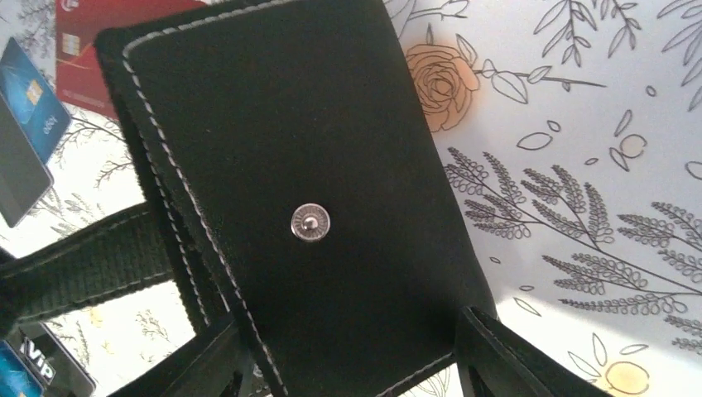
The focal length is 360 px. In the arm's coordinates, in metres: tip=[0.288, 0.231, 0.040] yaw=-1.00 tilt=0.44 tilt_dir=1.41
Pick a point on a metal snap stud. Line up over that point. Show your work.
Metal snap stud: at (310, 222)
Going straight down, the gripper lands at: (359, 327)
Error right in the image ≈ -0.007 m
Error up in the image ≈ 0.032 m
Image right, in the arm's axes = (cos(yaw), sin(yaw)) = (cos(-1.00), sin(-1.00)) = (0.540, -0.841)
Image up, in the arm's axes = (-sin(yaw), cos(yaw)) = (0.841, 0.540)
Move = error right × image right + error up × image up = -0.007 × (0.540, -0.841) + 0.032 × (0.841, 0.540) = (0.023, 0.023) m
Target = tip + move = (0.288, 0.231) + (0.023, 0.023) = (0.311, 0.254) m
Distance to move = √(0.023² + 0.023²) = 0.033 m
Lined up already (within 0.02 m)? 0.033 ≥ 0.02, so no
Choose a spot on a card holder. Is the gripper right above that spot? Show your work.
Card holder: at (262, 88)
Going straight down, the gripper lands at: (359, 327)
Error right in the image ≈ -0.015 m
Error up in the image ≈ 0.061 m
Image right, in the arm's axes = (cos(yaw), sin(yaw)) = (cos(-1.00), sin(-1.00)) = (0.540, -0.841)
Image up, in the arm's axes = (-sin(yaw), cos(yaw)) = (0.841, 0.540)
Move = error right × image right + error up × image up = -0.015 × (0.540, -0.841) + 0.061 × (0.841, 0.540) = (0.043, 0.046) m
Target = tip + move = (0.288, 0.231) + (0.043, 0.046) = (0.331, 0.277) m
Distance to move = √(0.043² + 0.046²) = 0.063 m
Lined up (within 0.02 m)? 0.063 ≥ 0.02, so no
